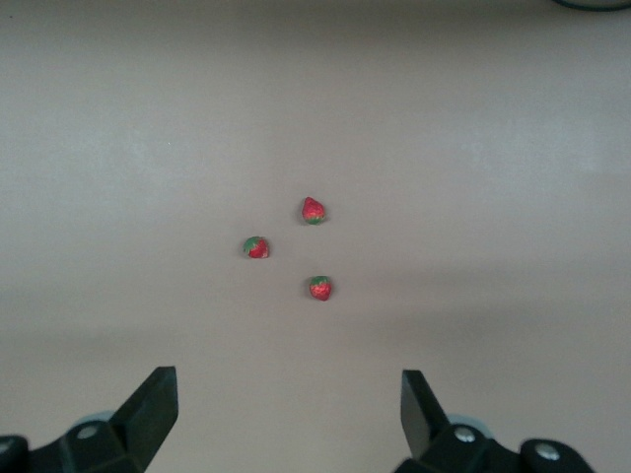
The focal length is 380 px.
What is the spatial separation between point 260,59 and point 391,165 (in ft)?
0.782

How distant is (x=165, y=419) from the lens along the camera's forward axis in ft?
0.456

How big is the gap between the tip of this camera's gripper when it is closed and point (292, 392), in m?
0.461

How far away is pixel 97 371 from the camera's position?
1.871 feet

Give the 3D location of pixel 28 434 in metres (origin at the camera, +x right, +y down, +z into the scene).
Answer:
(-0.440, 0.298, 0.575)

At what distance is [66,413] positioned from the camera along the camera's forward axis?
57.5 centimetres

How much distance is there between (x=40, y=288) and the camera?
0.553 m

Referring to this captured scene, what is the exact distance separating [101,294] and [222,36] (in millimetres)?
409

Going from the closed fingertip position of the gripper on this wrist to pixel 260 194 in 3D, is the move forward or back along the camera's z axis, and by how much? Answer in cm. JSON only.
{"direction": "forward", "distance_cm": 39.0}

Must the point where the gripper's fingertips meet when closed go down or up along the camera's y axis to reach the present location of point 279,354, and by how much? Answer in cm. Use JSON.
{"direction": "down", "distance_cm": 11.7}

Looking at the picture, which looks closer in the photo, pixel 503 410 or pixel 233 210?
pixel 233 210

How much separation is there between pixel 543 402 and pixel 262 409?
449 millimetres

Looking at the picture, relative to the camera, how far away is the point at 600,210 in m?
0.578

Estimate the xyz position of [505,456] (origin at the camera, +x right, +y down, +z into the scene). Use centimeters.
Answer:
(5.1, 5.9, 10.2)

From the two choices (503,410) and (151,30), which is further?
(503,410)

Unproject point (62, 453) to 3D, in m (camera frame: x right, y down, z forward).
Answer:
(-0.067, 0.056, 0.099)

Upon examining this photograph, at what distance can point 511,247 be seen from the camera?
578 millimetres

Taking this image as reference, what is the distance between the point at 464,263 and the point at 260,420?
0.397 m

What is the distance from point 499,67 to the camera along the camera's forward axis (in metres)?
0.549

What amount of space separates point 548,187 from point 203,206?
515 mm

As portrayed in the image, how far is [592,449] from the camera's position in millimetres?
619

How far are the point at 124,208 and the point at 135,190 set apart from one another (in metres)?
0.030

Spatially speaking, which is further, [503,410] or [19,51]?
[503,410]

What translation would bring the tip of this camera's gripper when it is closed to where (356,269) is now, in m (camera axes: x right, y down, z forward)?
(0.068, -0.013, 0.408)

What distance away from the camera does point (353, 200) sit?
0.561 meters
